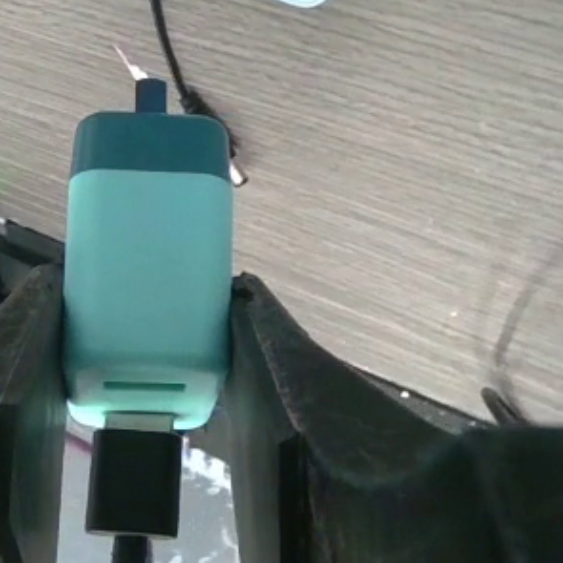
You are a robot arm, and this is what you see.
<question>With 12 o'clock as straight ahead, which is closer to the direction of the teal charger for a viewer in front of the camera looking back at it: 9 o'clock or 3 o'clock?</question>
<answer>3 o'clock</answer>
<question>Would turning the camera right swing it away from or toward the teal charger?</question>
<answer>Away from</answer>
